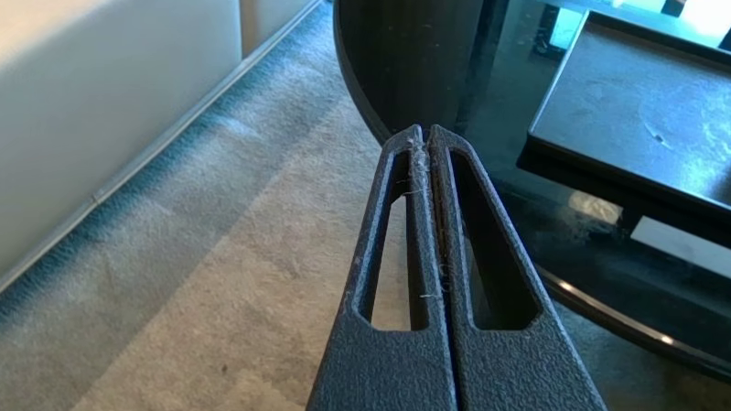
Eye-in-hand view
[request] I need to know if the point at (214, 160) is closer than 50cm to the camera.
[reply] nope
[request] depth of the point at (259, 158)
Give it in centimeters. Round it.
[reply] approximately 112cm
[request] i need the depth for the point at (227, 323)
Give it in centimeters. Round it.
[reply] approximately 89cm
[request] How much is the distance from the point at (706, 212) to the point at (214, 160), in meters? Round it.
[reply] approximately 0.85m
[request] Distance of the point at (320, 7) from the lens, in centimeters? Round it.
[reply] approximately 143cm
